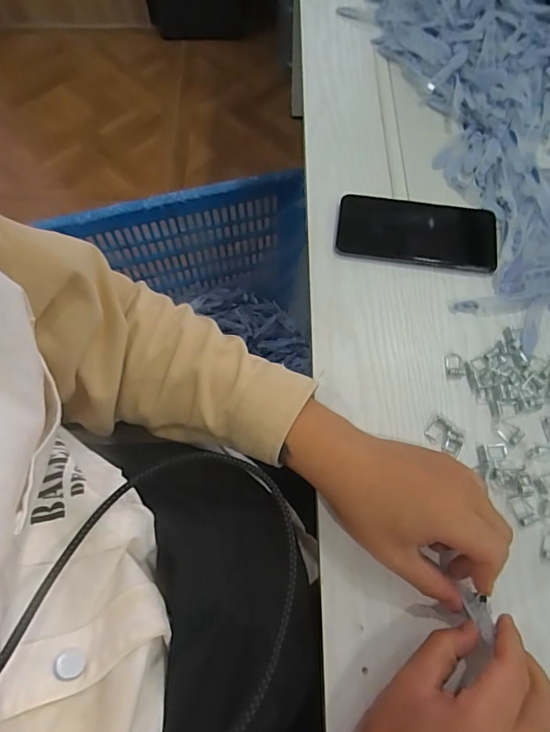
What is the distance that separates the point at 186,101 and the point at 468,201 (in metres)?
1.293

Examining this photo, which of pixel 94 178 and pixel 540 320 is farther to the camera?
pixel 94 178

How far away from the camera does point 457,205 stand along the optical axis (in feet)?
1.594

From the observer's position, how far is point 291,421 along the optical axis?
354 mm

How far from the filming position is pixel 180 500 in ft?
1.095

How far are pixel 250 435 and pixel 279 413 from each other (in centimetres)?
2.8

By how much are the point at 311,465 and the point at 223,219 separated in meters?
0.757

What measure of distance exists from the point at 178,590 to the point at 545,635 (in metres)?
0.261

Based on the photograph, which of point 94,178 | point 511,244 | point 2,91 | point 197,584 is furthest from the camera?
point 2,91

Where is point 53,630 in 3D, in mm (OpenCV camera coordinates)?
(-124, 149, 270)

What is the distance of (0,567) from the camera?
0.718 ft

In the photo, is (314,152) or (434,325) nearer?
(434,325)

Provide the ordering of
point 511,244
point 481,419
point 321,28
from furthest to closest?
point 321,28 → point 511,244 → point 481,419

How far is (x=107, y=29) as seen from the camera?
1.609 metres

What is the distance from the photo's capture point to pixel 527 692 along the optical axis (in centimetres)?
26.5

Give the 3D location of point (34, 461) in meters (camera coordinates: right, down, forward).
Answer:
(-0.124, 0.049, 0.249)

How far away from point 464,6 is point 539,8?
0.090 m

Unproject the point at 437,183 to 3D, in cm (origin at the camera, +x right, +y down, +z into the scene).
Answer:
(17.4, -19.4, 50.2)

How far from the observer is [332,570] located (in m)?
0.355

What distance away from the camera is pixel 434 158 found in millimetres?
519

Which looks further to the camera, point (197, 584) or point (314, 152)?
point (314, 152)

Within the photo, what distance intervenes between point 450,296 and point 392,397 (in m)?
0.123

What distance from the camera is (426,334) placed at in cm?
43.5
